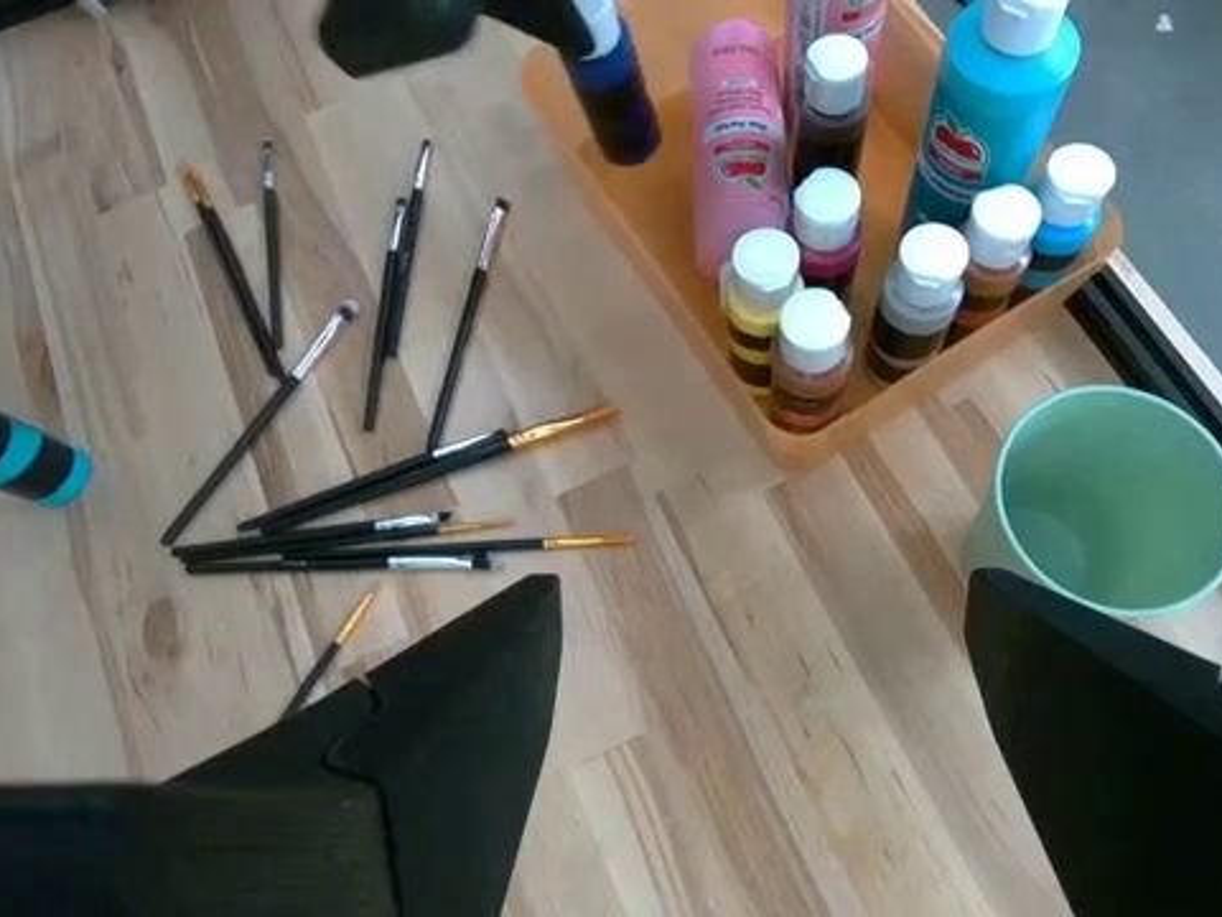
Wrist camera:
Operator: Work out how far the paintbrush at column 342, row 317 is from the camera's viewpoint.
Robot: 44.3cm.
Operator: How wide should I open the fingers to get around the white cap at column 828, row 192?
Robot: 2.5cm.
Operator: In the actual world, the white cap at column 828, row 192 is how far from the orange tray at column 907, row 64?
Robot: 15.1cm.
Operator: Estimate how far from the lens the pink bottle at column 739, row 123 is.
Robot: 41.1cm.
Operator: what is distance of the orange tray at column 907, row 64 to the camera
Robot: 43.2cm.
